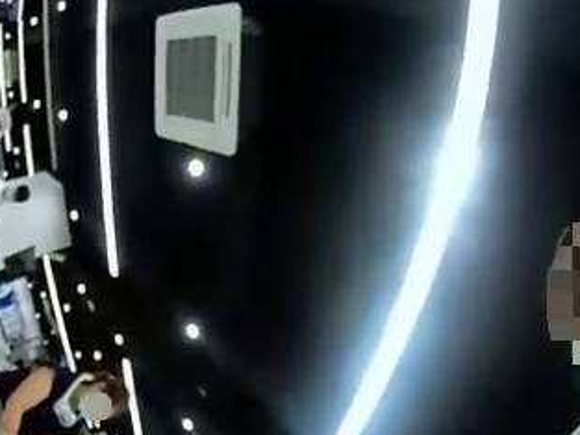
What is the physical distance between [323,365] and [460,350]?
1.02 m

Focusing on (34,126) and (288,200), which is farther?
(34,126)

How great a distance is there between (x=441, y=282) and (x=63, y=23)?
17.253 feet

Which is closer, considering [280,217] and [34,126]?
[280,217]

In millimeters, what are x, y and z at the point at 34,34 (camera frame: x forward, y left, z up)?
(4738, 3702, 3148)

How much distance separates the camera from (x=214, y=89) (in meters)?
2.33

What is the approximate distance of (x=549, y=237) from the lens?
5.026ft

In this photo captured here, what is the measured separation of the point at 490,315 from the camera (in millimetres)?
1783

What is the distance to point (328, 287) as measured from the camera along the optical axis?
2410 mm

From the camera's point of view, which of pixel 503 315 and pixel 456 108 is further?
pixel 503 315

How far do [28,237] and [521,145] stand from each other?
570.6 centimetres

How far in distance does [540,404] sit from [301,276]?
1678 millimetres

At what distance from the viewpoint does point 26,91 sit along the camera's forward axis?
197.40 inches

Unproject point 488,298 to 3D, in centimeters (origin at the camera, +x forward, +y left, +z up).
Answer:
(178.2, -101.7, -35.1)

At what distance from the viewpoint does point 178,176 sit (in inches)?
122.18

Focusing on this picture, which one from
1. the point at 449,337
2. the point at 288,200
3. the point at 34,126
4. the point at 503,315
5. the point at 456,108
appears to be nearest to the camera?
the point at 456,108

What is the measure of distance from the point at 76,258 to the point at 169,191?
303.5 cm

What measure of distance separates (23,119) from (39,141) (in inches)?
154.92

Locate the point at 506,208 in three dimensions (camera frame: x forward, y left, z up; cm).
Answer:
(165.5, -102.2, 9.4)

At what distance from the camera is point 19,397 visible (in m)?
1.16

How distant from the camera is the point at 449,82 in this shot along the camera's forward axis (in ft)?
5.45

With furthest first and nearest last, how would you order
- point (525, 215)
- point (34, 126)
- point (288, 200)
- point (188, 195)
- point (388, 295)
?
point (34, 126)
point (188, 195)
point (288, 200)
point (388, 295)
point (525, 215)

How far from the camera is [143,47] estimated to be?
295.5cm
